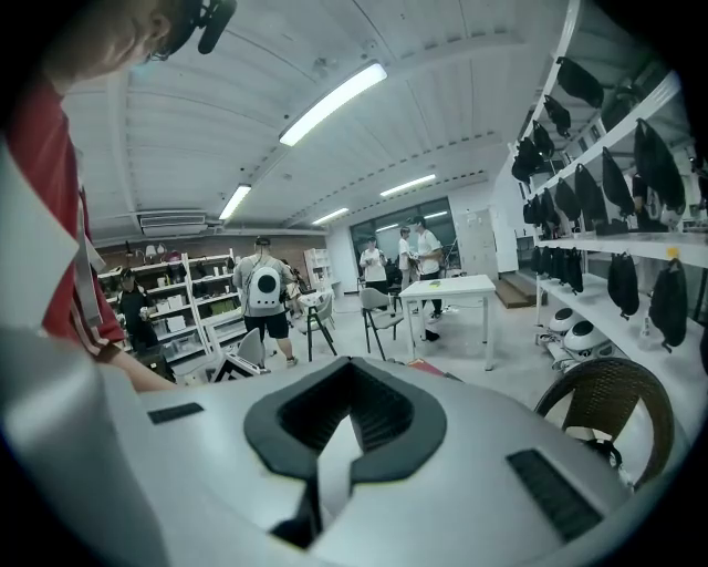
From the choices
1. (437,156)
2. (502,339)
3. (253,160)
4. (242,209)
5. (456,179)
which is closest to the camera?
(502,339)

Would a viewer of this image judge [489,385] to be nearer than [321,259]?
Yes

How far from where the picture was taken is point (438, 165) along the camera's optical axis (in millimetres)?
3041

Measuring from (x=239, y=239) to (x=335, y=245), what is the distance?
3.028 metres

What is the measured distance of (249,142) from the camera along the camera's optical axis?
1556 mm

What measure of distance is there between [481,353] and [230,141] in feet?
12.245

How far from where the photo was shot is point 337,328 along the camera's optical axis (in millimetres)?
3012

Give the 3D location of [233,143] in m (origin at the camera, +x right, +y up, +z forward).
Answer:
(-1.494, 1.660, 1.468)

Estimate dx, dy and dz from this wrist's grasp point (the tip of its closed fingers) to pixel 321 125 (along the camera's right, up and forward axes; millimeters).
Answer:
(-399, 1934, 1529)

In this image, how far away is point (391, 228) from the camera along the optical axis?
515.1cm

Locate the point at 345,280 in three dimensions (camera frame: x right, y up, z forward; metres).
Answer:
(-0.286, -0.140, 5.746)

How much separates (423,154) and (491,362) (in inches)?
132.12

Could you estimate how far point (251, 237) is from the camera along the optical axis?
4011 mm

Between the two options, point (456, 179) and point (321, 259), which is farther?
point (321, 259)

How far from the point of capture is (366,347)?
2.136 metres

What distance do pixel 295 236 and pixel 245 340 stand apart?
458.7 centimetres

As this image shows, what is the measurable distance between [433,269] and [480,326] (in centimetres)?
104.4

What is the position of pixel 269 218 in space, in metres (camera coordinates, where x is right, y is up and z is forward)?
(-2.393, 1.640, 4.288)

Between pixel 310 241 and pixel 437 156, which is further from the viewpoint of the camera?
pixel 310 241

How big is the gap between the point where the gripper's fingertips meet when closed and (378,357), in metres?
1.946

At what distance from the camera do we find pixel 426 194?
4324 mm

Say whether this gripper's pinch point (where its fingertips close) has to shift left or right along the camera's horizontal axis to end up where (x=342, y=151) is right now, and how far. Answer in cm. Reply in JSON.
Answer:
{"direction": "left", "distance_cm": 17.4}

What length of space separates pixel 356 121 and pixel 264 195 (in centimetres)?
233.4

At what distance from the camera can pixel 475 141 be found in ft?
6.562

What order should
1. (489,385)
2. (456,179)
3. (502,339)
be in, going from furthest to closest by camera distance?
(456,179) → (502,339) → (489,385)

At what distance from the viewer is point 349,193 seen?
3606mm

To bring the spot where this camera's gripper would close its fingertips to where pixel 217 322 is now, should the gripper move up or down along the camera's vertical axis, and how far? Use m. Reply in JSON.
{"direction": "down", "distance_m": 0.547}
